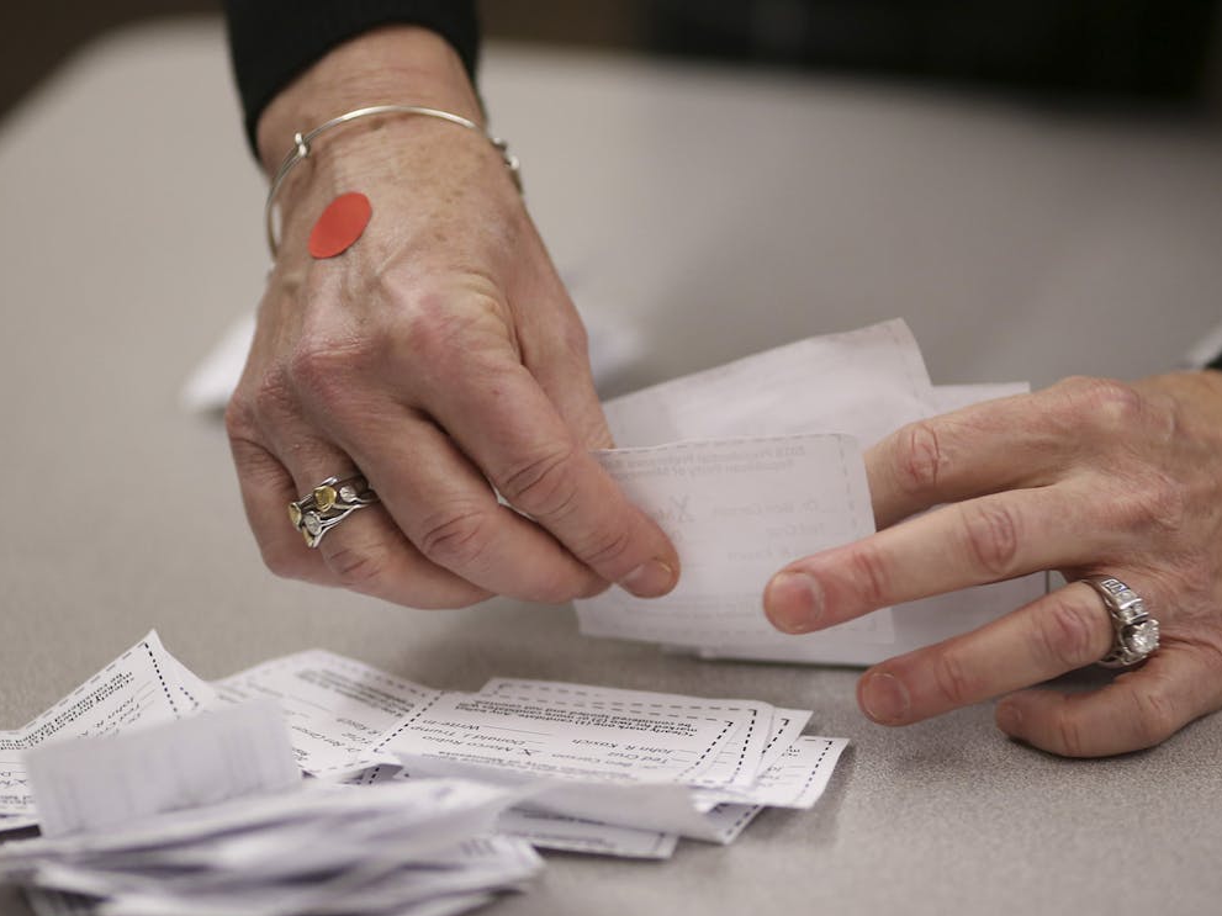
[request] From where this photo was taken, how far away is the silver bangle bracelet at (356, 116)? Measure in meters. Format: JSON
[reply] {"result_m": 0.606}
